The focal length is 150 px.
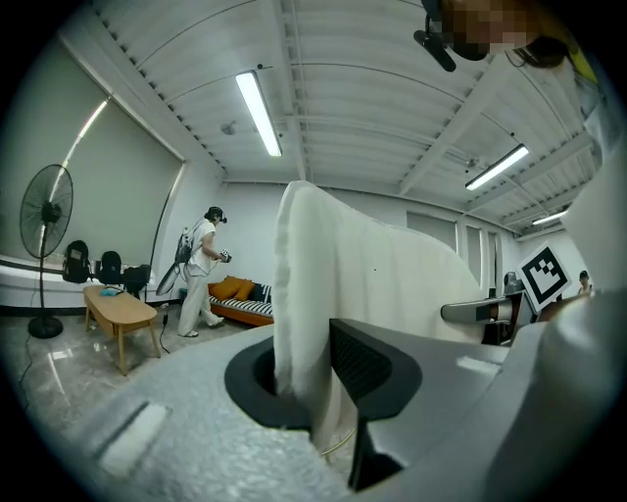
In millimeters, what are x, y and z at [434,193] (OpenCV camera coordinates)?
(2496, -1154, 2591)

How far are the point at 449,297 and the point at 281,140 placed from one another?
8.460ft

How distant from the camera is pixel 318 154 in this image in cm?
220.2

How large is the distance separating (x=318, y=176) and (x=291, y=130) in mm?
1241

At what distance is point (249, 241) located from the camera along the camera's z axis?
2.78 meters

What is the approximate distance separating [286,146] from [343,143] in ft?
2.94

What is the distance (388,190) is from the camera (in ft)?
8.78

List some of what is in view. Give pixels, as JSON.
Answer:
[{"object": "cushion", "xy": [371, 275]}]

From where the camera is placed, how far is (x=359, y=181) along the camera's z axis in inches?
106.88

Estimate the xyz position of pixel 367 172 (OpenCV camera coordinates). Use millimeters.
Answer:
(907, -1371, 2447)

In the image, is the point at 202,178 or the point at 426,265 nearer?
the point at 426,265

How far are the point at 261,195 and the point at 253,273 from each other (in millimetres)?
1609

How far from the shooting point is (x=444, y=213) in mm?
2775

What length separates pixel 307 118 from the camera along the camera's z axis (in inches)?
55.04

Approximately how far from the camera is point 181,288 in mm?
2147

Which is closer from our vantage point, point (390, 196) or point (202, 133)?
point (202, 133)

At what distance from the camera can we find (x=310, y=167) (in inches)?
100.92

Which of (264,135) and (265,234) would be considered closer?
(264,135)
